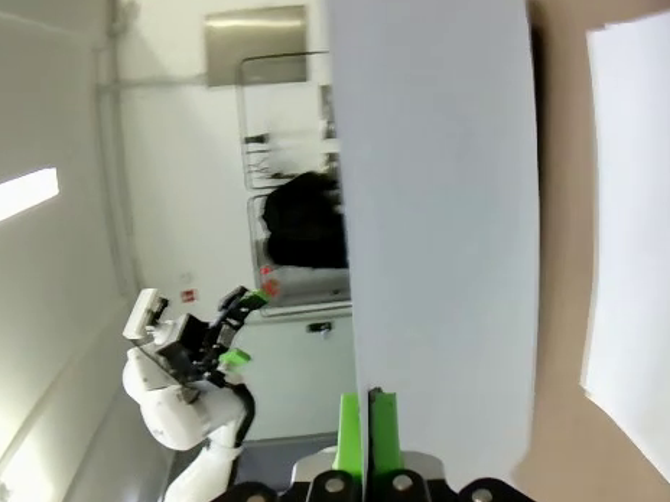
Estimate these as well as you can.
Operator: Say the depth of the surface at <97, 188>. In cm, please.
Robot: 382.7
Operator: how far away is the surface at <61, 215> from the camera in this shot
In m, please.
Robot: 3.193
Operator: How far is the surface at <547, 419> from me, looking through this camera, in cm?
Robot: 48.0
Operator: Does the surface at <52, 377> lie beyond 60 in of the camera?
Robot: yes
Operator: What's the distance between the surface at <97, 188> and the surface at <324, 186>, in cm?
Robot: 182.7
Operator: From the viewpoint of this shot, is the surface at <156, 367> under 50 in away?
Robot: yes
